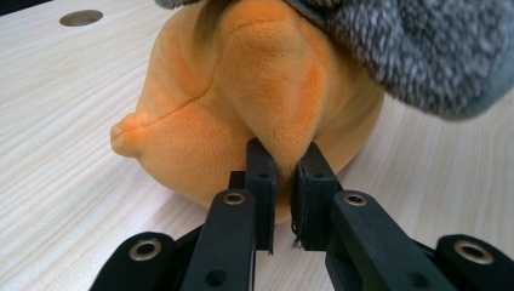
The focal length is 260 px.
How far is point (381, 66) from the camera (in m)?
0.09
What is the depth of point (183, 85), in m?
0.12
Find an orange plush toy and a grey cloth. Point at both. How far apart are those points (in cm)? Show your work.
Orange plush toy: pixel (252, 76), depth ~ 8.3 cm
Grey cloth: pixel (430, 45), depth ~ 8.7 cm
Gap in the image plane ~ 6.0 cm
Depth gap = 8.7 - 8.3 = 0.4 cm
Distance = sqrt(gap in the image plane**2 + depth gap**2) = sqrt(6.0**2 + 0.4**2) = 6.0 cm
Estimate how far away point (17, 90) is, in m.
0.23
